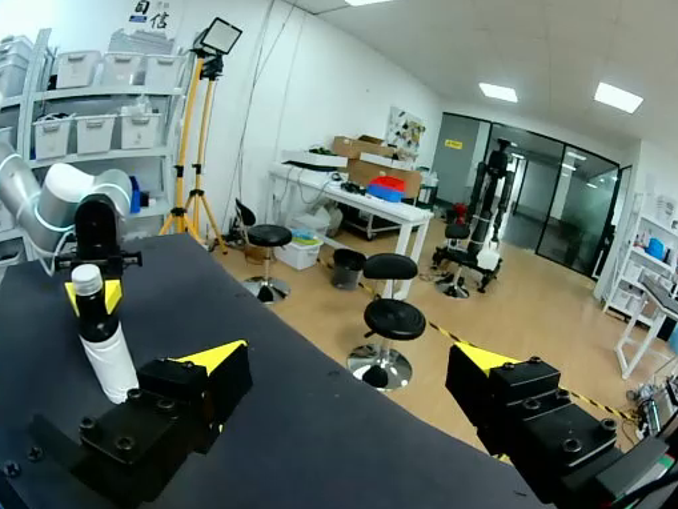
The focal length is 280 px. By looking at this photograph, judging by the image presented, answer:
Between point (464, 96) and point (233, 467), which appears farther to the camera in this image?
point (464, 96)

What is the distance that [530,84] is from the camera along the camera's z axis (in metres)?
2.56

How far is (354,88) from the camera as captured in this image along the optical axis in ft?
10.40

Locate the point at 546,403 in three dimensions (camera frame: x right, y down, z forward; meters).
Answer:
(0.059, 0.043, 0.056)

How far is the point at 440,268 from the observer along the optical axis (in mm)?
3073

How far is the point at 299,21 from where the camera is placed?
2.17 metres

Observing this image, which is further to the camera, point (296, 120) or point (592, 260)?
point (592, 260)

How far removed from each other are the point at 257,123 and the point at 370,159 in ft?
4.51

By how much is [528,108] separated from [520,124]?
734 millimetres

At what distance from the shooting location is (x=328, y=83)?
2846mm

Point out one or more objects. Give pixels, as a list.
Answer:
- bottle (108, 364)

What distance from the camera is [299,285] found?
222.2 cm

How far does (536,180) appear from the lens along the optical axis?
4.26 meters

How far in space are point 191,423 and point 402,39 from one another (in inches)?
145.40

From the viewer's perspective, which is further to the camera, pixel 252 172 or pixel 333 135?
pixel 333 135

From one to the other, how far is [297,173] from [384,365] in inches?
66.94

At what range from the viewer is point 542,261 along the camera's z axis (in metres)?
4.09

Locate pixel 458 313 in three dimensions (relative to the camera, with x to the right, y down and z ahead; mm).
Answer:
(1020, 512, 2214)
